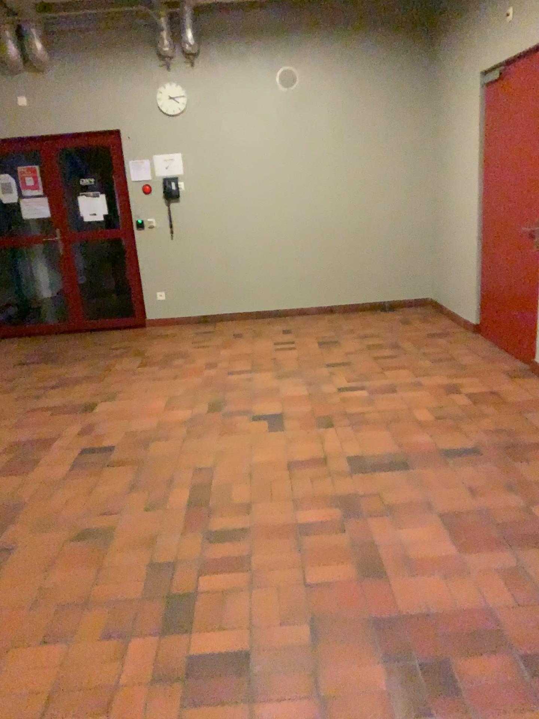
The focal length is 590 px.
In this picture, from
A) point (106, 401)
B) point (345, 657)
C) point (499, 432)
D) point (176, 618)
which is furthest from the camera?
point (106, 401)

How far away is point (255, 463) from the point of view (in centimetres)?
321

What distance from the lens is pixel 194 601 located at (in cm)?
215

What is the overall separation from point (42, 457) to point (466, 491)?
2.34 meters

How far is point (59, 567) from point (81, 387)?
240cm

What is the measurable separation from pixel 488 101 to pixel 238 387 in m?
3.01

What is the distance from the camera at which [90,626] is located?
206cm

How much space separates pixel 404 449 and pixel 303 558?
1.10m

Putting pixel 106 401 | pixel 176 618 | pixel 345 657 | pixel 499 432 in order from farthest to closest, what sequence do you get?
pixel 106 401
pixel 499 432
pixel 176 618
pixel 345 657

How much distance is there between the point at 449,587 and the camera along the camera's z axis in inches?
83.7

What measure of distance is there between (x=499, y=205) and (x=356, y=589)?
3576mm

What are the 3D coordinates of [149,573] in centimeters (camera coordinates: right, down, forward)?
(-47, 87, 233)

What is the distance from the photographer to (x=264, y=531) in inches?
101

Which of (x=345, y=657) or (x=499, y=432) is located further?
(x=499, y=432)

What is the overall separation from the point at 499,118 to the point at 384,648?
4.11 metres

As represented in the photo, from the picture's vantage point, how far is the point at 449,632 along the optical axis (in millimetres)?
1914

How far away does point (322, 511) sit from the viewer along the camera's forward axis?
2.68 meters

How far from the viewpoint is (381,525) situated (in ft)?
8.32

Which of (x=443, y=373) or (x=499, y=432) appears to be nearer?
(x=499, y=432)

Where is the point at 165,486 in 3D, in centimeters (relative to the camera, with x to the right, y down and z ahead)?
(-52, 68, 302)

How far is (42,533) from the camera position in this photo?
267 cm

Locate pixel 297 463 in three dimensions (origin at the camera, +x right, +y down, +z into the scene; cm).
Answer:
(16, 60, 317)
